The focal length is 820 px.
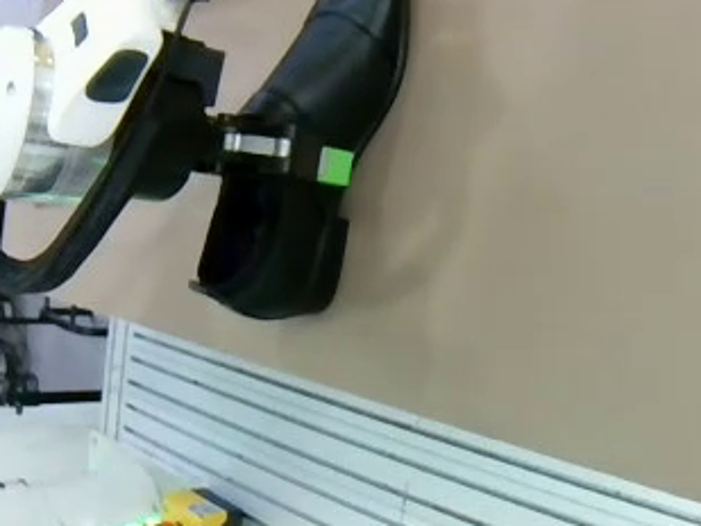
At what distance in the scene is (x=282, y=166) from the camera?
505 millimetres

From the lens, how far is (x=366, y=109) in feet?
1.801

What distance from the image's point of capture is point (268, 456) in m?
0.830

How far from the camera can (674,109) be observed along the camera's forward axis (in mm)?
423

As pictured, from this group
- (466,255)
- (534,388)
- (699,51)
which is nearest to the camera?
(699,51)

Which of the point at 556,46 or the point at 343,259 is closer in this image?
the point at 556,46

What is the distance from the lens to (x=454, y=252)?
0.518m

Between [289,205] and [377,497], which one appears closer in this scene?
[289,205]

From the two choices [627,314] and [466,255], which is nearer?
[627,314]

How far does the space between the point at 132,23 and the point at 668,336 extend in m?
0.312

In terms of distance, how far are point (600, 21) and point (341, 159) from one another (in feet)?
0.616

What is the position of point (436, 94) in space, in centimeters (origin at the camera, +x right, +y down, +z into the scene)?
(5.4, -11.2, 53.7)

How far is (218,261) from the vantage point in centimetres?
55.5

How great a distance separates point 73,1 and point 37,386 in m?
2.755

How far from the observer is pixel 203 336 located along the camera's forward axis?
0.690m

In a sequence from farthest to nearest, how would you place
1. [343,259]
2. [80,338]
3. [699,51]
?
1. [80,338]
2. [343,259]
3. [699,51]

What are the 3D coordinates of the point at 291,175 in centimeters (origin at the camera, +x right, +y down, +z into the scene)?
(-3.8, -5.5, 51.6)

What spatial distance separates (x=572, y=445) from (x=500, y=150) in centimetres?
18.4

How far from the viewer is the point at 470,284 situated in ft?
1.664

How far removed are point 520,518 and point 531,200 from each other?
280 mm

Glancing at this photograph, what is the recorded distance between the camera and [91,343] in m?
2.593

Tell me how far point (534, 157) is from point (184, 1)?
22.1 centimetres

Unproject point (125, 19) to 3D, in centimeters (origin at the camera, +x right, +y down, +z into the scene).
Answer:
(-10.5, -11.3, 36.1)
